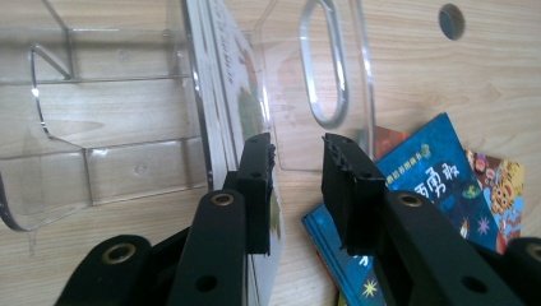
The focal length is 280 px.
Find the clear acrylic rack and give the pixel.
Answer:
(128, 115)

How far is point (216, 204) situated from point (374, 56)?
0.314m

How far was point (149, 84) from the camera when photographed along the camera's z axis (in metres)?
0.241

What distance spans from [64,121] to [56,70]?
4.1 cm

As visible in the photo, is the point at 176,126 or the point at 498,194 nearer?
the point at 176,126

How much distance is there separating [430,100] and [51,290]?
1.427 ft

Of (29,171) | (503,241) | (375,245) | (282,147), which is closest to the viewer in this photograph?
(375,245)

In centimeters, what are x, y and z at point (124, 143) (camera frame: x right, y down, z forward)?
(-12.2, -0.8, 23.2)

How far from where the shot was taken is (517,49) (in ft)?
1.366

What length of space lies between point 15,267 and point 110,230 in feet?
0.213

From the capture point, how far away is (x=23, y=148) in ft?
0.684

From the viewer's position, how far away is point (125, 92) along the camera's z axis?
0.234 metres

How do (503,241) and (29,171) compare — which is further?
(503,241)

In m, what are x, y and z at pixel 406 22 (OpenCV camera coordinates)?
(0.172, -0.163, 0.343)

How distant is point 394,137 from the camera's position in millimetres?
302

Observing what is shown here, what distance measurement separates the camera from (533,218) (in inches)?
16.24

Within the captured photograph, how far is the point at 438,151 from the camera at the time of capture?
1.024 ft

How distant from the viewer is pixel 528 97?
42.1 cm
